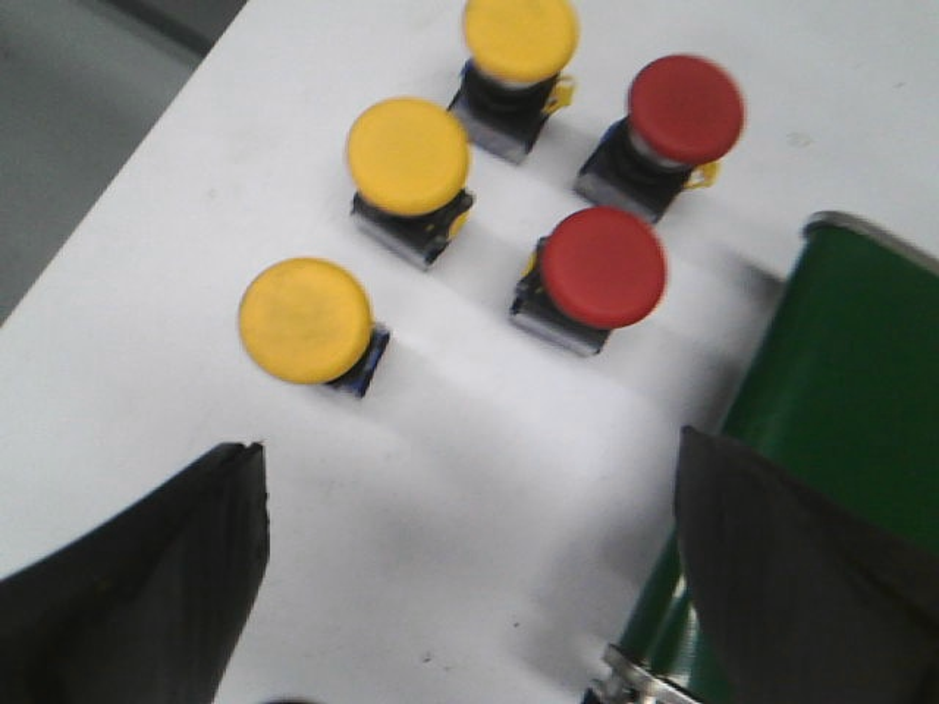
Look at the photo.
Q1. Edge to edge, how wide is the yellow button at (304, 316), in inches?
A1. That'd be about 1.5 in.

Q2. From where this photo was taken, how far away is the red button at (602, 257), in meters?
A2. 0.216 m.

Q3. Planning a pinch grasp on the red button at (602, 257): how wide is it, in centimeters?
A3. That'd be about 3.7 cm.

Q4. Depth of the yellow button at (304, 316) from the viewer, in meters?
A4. Estimated at 0.206 m.

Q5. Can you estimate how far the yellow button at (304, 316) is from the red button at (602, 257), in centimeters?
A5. About 8.9 cm apart.

